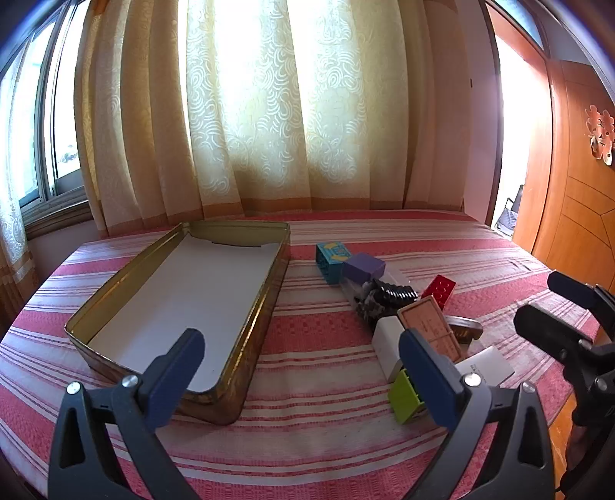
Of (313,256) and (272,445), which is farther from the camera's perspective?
(313,256)

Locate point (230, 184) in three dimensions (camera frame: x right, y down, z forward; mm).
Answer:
(-153, -171, 476)

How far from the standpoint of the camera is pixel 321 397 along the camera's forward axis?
0.550 feet

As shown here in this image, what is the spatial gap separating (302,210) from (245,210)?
0.447ft

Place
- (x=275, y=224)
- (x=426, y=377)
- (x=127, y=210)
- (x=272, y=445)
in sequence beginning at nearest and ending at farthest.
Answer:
(x=426, y=377) → (x=272, y=445) → (x=275, y=224) → (x=127, y=210)

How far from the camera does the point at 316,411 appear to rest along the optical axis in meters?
0.156

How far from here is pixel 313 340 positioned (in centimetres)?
22.2

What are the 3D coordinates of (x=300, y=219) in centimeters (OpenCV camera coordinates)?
(-0.1, -9.8, 51.9)

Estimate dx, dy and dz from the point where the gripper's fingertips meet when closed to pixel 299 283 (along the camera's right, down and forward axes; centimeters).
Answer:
(-0.2, -0.8, 17.7)

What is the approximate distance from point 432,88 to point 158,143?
66.3 cm

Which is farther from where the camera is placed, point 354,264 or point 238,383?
point 354,264

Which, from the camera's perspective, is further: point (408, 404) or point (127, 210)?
point (127, 210)

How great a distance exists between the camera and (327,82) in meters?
0.395

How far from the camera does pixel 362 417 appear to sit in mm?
149

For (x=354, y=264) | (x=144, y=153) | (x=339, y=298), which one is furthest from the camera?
(x=144, y=153)

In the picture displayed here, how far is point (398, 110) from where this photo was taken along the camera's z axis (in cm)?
44.3

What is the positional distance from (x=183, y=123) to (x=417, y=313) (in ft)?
1.704

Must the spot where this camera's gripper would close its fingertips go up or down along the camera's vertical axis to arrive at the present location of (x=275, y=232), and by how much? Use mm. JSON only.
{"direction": "up", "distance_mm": 82}

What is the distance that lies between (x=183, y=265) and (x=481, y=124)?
0.967 m

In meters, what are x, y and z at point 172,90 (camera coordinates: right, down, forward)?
(-0.263, -0.351, 0.329)

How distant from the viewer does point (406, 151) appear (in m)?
0.500

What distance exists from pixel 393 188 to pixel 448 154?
21.2 cm

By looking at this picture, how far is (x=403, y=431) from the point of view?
0.133 metres

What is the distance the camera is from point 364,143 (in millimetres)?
474

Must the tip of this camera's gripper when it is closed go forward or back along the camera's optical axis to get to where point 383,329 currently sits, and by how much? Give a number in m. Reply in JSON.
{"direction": "forward", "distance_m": 0.058}

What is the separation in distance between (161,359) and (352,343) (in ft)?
0.593

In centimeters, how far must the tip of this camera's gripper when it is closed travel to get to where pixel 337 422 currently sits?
9.1
